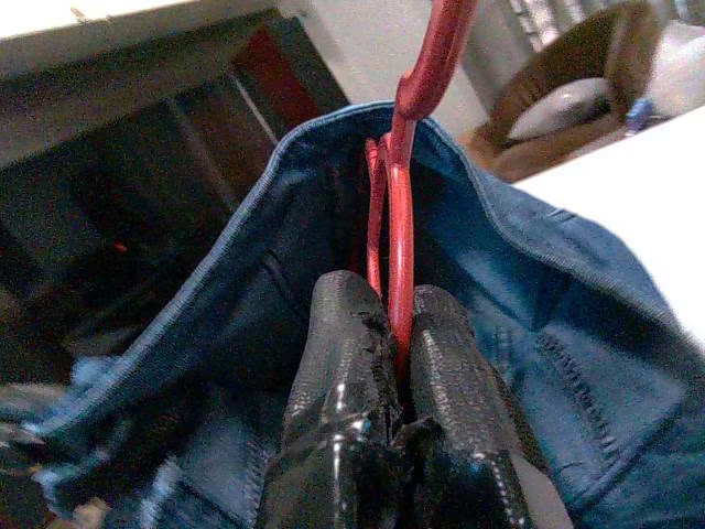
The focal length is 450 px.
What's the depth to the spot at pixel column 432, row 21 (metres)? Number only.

0.063

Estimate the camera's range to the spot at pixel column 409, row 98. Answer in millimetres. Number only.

74

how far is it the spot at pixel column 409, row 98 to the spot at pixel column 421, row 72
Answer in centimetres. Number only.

0.5

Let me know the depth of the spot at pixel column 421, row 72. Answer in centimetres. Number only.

6.9

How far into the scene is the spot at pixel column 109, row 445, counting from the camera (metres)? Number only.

0.148

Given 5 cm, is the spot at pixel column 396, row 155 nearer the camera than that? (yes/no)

no

